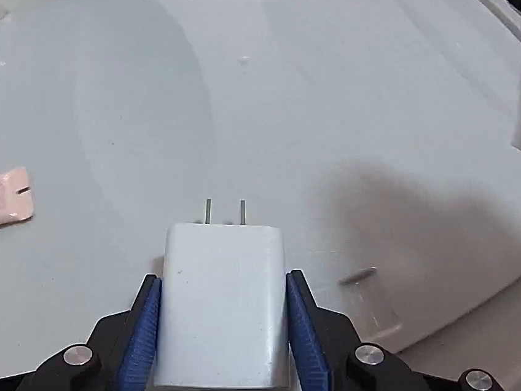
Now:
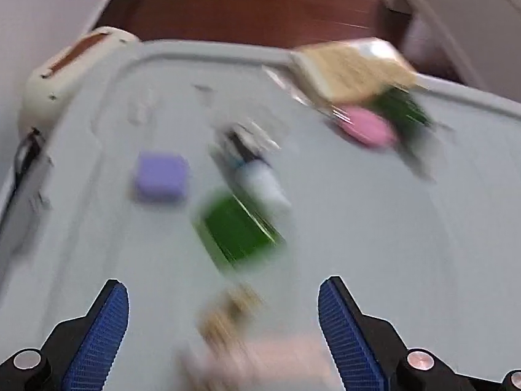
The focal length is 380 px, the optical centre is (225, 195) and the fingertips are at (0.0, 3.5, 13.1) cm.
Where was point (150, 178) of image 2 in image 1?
out of view
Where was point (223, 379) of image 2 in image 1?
out of view
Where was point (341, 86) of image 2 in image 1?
out of view
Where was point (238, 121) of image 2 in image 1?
out of view
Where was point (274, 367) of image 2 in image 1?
out of view
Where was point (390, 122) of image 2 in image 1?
out of view
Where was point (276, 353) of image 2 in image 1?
out of view
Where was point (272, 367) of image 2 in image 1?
out of view
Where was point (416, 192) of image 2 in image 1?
[141, 6]
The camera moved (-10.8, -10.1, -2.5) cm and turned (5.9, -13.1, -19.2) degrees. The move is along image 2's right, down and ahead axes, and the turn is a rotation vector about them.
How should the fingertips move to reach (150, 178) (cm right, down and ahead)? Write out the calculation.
Same point in image 1: out of view, so can't triangulate
Estimated depth ~ 23.4 cm
Right of the camera = (x - centre x) * depth / focal length = (150 - 225) * 23.4 / 380 = -4.6 cm
Down from the camera = (y - centre y) * depth / focal length = (178 - 195) * 23.4 / 380 = -1.0 cm
Offset = (right, down, depth) - fingertips = (-4.6, -1.0, 23.4) - (0.0, 3.5, 13.1) = (-4.6, -4.5, 10.3) cm
Between the fingers? no
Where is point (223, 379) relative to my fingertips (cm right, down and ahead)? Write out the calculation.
Same point in image 1: out of view, so can't triangulate
Estimated depth ~ 17.1 cm
Right of the camera ~ -0.1 cm
Down from the camera ~ 9.0 cm
Offset = (right, down, depth) - fingertips = (-0.1, 9.0, 17.1) - (0.0, 3.5, 13.1) = (-0.1, 5.5, 4.0) cm
Between the fingers? no
